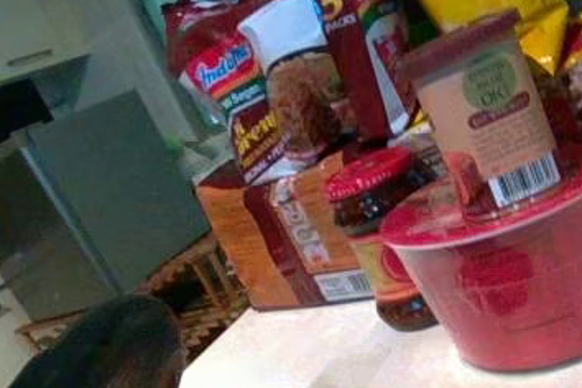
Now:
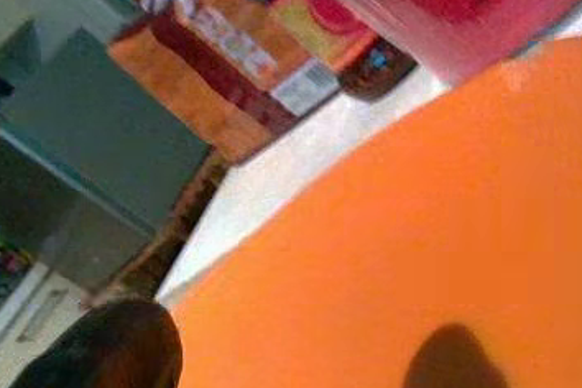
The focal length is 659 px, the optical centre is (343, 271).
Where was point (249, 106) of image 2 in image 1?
[292, 277]
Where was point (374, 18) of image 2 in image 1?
[434, 305]
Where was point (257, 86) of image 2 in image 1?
[306, 268]
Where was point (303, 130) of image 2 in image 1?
[329, 316]
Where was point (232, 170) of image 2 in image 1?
[252, 313]
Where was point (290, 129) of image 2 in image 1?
[316, 307]
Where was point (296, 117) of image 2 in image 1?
[326, 301]
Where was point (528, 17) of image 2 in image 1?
[537, 355]
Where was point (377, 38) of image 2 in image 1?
[421, 294]
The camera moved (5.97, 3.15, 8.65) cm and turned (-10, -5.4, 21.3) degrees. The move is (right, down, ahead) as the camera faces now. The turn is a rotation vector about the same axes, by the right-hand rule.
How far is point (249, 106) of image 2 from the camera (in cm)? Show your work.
In image 1: (292, 277)
Lens distortion: small
Corrected for the turn = (292, 277) rotated by (10, 5.4, -21.3) degrees = (337, 171)
Shift in x = 337 - 249 = 88 px
Pixels from centre = 337 - 343 = -6 px
Depth = (focal length × move right - pixels from centre × move ahead) / shift = (659 × 5.97 - (-6) × 8.65) / 88 = (3934.23 - (-51.9)) / 88 = 3986.13 / 88 = 45.3 cm
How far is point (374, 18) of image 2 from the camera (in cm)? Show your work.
In image 1: (434, 305)
Lens distortion: small
Corrected for the turn = (434, 305) rotated by (10, 5.4, -21.3) degrees = (483, 143)
Shift in y = 143 - 18 = 125 px
Pixels from centre = 143 - 271 = -128 px
Depth = (focal length × move down - pixels from centre × move ahead) / shift = (659 × 3.15 - (-128) × 8.65) / 125 = (2075.85 - (-1107.2)) / 125 = 3183.05 / 125 = 25.5 cm
